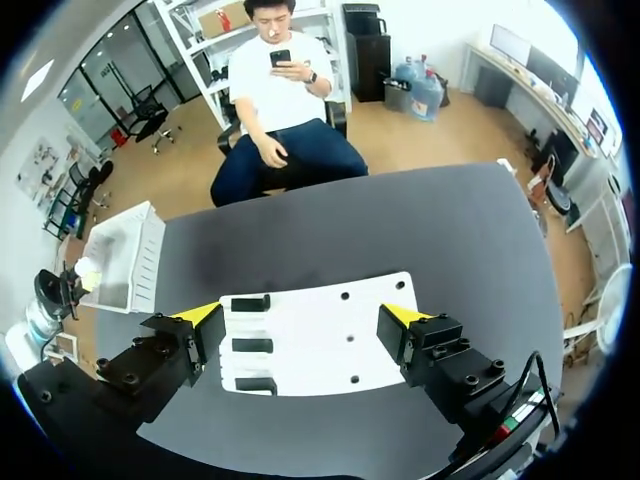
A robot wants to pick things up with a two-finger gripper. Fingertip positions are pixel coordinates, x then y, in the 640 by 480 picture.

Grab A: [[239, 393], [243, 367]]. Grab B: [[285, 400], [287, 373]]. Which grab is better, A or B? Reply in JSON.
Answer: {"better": "A", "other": "slips"}

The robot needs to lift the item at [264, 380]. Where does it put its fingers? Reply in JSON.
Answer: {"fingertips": [[258, 396], [259, 370]]}

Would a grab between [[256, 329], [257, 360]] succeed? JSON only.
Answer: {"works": true}

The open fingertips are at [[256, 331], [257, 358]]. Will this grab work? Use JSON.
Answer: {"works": true}

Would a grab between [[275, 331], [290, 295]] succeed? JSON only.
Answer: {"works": false, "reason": "misses"}

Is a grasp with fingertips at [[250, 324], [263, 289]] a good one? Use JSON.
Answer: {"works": true}

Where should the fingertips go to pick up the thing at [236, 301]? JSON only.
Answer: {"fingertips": [[255, 293], [257, 320]]}

